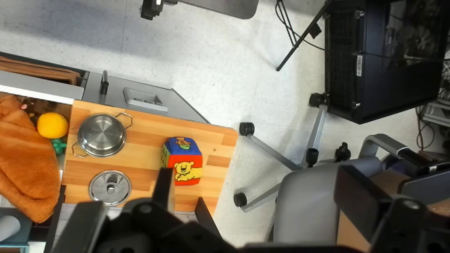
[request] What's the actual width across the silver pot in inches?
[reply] 3.8 inches
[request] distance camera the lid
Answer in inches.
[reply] 27.9 inches
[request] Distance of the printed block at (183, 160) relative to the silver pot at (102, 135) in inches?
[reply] 7.0 inches
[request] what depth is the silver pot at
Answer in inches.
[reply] 24.8 inches
